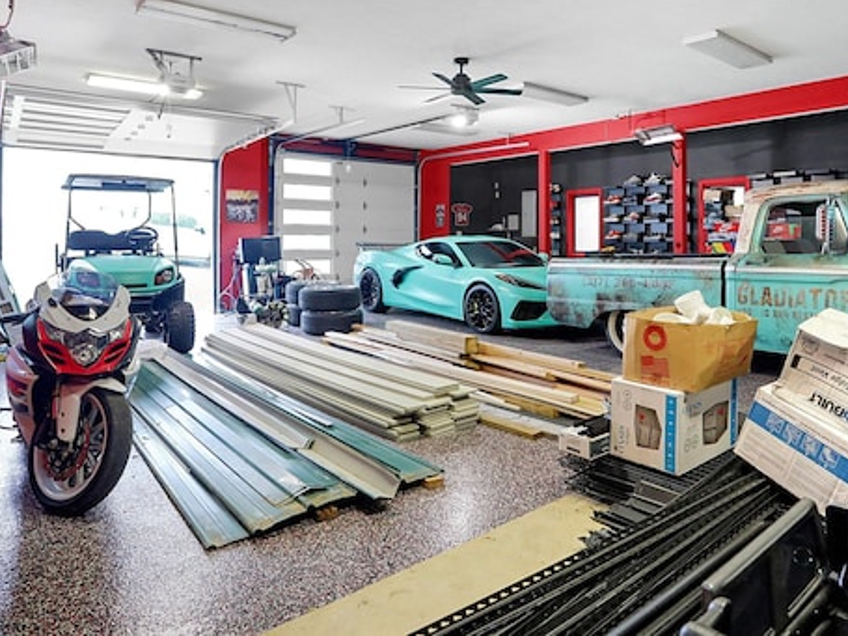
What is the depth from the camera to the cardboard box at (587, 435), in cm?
291.4
